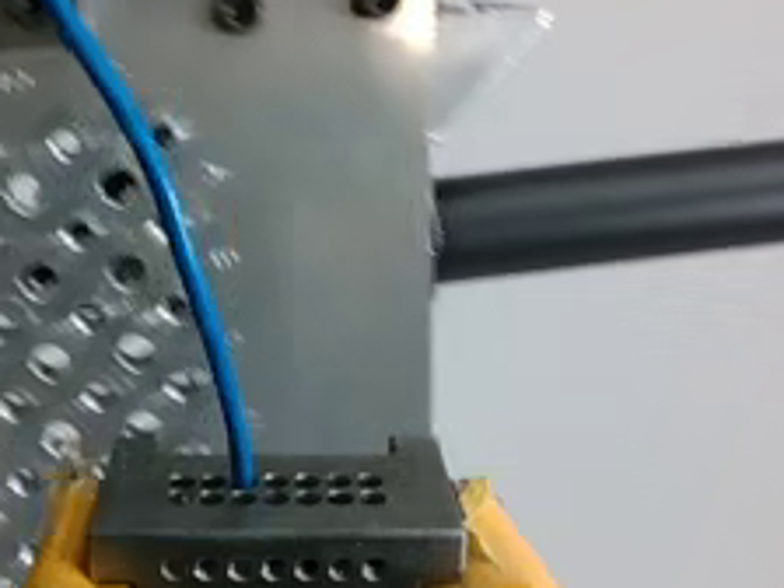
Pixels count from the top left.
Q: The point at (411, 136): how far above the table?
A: Roughly 3.9 cm
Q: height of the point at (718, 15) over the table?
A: Roughly 0.0 cm
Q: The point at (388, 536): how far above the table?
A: Roughly 17.7 cm
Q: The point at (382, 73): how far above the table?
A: Roughly 3.9 cm
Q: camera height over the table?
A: Roughly 27.4 cm
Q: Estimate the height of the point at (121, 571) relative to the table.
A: Roughly 17.1 cm
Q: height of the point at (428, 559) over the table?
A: Roughly 17.7 cm
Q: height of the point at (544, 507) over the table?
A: Roughly 0.0 cm
